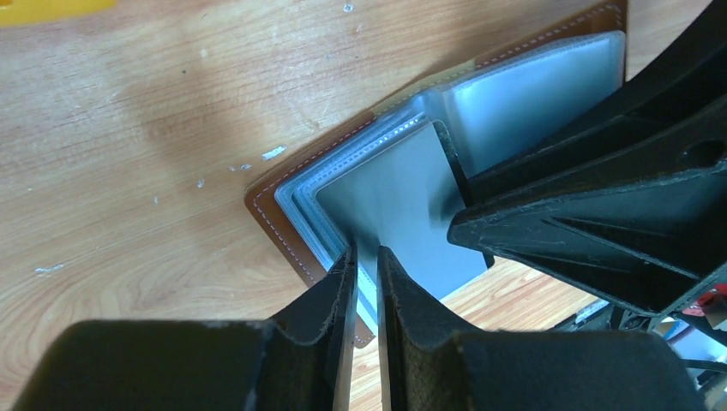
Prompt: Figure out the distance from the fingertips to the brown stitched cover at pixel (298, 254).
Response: Something like 27 millimeters.

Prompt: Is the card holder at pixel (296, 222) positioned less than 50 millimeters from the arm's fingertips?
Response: yes

